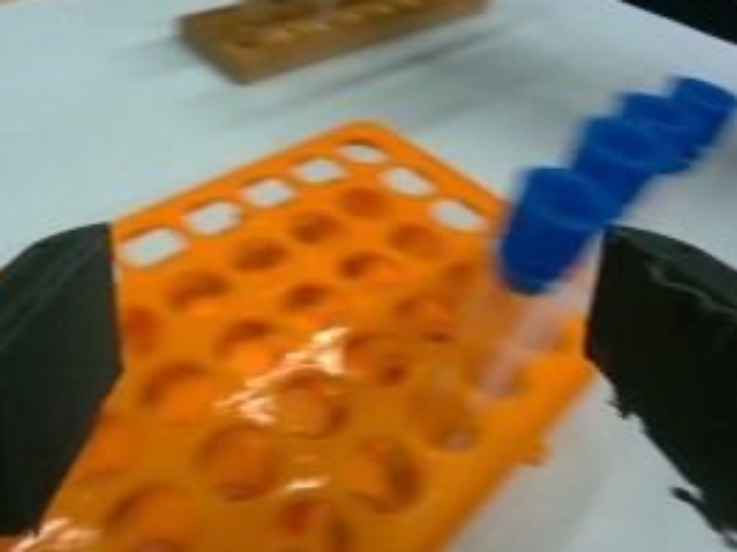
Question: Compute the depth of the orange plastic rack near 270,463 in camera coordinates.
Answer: ~136 mm

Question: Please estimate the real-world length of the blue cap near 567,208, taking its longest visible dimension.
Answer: ~21 mm

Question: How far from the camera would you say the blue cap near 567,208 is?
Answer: ~99 mm

